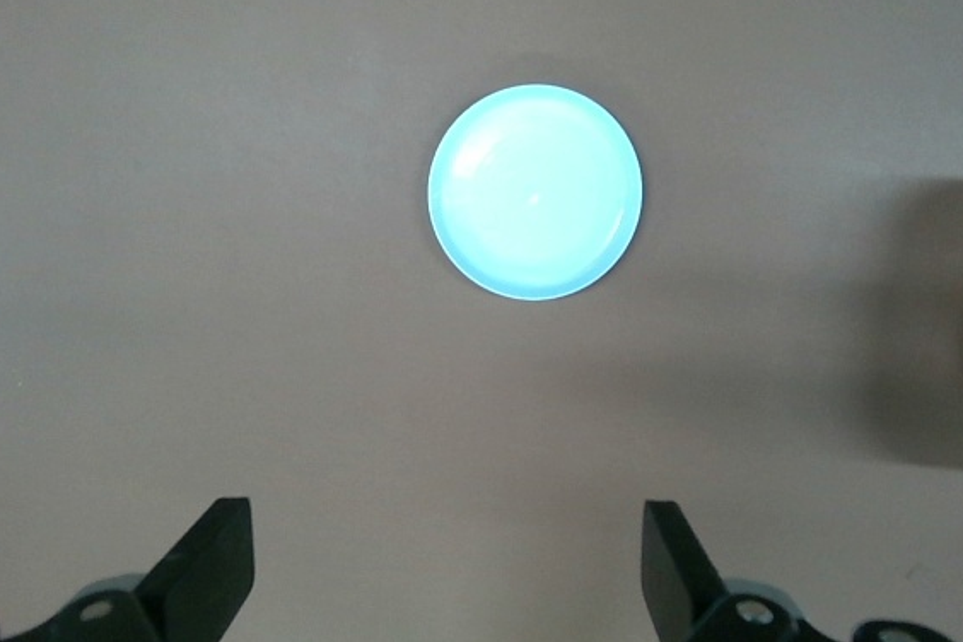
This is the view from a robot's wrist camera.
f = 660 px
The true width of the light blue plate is 7.4 inches.
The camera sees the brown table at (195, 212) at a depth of 24.3 inches.
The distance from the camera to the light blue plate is 23.1 inches.
